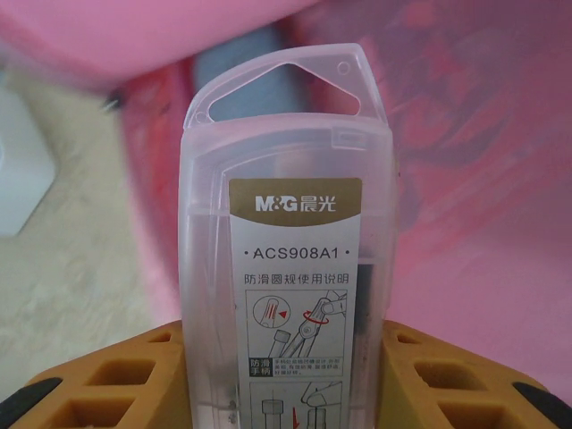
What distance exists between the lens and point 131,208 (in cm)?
35.7

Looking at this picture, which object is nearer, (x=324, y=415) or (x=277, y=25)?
(x=324, y=415)

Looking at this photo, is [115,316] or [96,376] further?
[115,316]

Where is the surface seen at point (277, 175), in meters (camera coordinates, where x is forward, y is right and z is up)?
(0.069, -0.001, 0.007)

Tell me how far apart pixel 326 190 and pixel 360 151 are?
0.034 feet

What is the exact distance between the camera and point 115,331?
345mm

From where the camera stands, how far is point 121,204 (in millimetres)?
364

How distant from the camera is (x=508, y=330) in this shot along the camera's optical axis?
6.03 inches

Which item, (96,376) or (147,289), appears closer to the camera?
(96,376)

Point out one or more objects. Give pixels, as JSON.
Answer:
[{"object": "clear plastic compass case", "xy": [286, 259]}]

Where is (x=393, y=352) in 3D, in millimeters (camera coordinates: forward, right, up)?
(74, 23, -30)

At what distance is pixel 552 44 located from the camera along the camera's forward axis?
153 millimetres

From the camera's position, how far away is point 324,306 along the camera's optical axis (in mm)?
71

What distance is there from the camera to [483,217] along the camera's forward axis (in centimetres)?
16.3

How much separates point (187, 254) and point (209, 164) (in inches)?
0.74

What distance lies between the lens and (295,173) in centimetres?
6.9

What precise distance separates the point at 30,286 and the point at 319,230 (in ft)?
1.568

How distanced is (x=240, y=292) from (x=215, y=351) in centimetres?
1.4
